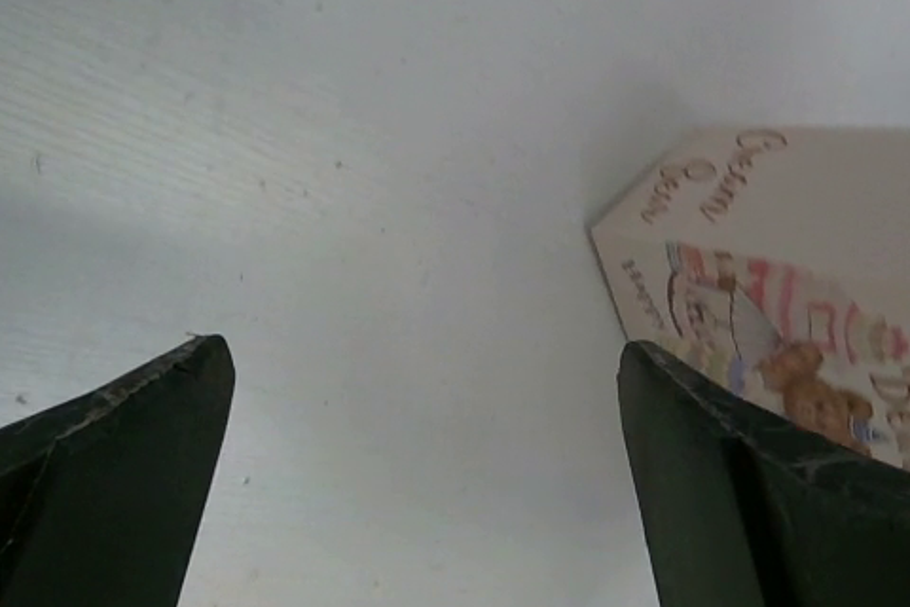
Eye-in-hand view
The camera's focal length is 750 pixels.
**Hey, is the cream paper bag at pixel (865, 281) within 0.53 m of your fingertips right now? Return a boolean.**
True

